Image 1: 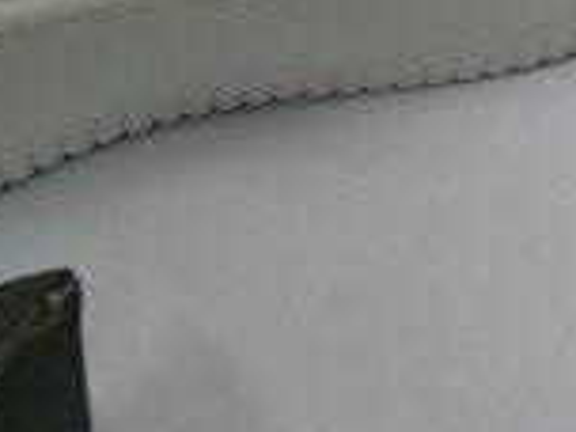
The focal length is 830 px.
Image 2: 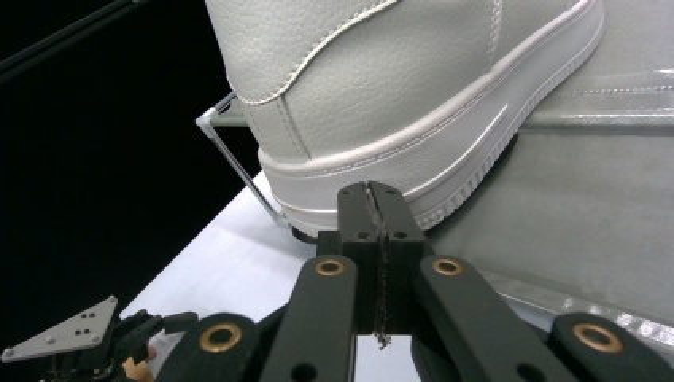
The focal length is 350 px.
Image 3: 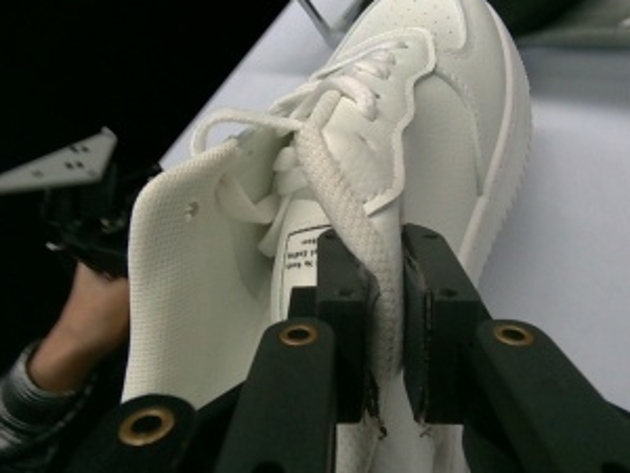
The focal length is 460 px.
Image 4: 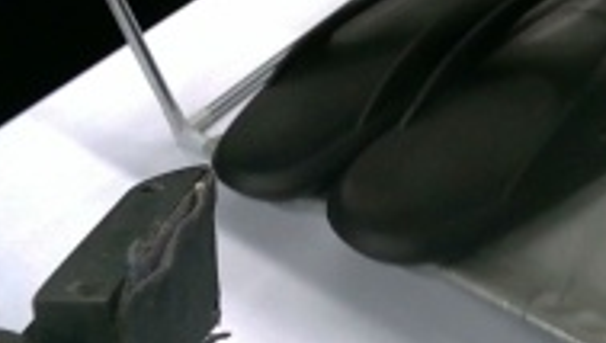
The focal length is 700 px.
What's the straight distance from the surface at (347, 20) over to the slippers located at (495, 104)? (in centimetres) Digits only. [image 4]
12.7

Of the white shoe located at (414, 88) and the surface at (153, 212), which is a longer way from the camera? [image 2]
surface at (153, 212)

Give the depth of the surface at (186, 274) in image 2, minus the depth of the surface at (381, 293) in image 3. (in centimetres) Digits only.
44.8

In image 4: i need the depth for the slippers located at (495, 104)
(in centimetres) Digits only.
36.4

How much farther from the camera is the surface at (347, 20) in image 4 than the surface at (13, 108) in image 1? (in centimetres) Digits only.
32.8

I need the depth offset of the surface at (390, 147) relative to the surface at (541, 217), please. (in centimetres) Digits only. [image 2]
-22.3

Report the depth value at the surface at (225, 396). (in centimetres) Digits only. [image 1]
10.7

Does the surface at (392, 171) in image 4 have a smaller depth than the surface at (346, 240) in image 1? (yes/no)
No.

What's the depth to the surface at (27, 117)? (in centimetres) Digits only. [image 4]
56.7

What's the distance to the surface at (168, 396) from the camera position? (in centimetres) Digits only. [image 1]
10.7

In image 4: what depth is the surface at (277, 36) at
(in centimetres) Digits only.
54.6

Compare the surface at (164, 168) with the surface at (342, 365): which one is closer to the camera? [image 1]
surface at (342, 365)

